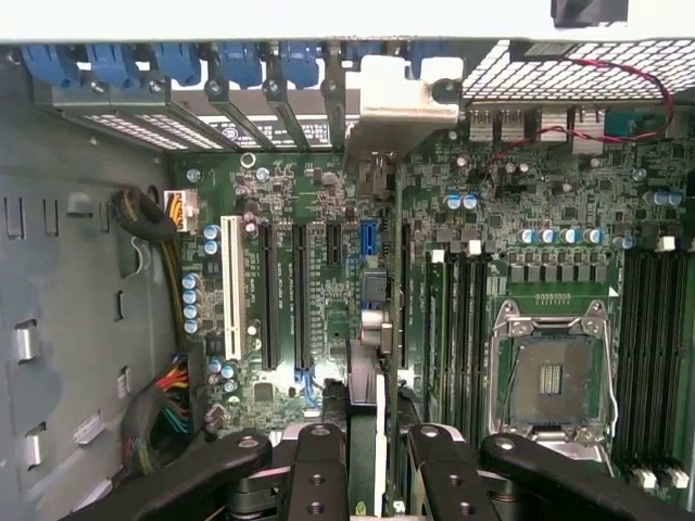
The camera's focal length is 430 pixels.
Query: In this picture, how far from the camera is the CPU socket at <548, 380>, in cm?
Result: 27.0 centimeters.
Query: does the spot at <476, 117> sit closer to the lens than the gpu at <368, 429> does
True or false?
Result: False.
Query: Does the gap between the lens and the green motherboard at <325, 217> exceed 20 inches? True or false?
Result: False.
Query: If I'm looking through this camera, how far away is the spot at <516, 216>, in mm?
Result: 260 millimeters.
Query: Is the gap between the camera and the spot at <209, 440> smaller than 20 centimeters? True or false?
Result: False.
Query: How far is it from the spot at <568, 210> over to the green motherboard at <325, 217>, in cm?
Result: 14.8 centimeters.
